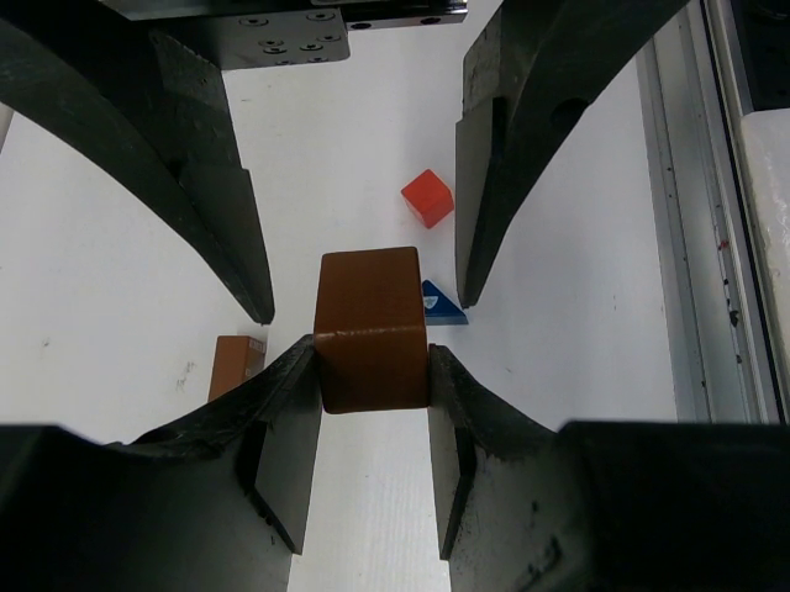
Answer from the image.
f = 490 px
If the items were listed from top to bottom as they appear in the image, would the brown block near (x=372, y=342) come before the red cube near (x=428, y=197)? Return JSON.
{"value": "no"}
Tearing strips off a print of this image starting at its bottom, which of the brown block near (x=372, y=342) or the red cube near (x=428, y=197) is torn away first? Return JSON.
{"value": "the brown block"}
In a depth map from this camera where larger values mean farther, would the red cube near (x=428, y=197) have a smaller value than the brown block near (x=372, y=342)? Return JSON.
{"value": "no"}
